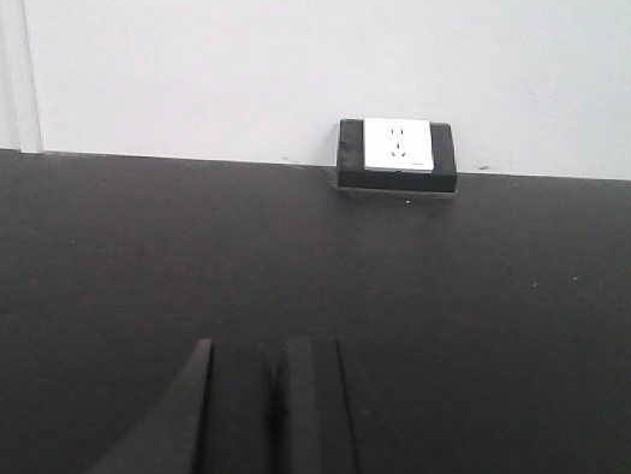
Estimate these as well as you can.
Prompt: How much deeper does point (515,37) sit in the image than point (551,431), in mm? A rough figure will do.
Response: 388 millimeters

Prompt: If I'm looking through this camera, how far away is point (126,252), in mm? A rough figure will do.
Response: 554 millimeters

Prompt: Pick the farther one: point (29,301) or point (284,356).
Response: point (29,301)

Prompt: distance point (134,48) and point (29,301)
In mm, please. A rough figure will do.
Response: 425 millimeters

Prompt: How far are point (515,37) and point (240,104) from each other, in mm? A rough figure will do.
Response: 356 millimeters

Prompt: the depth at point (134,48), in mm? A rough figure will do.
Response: 767 millimeters

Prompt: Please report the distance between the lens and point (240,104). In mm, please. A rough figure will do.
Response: 798 millimeters

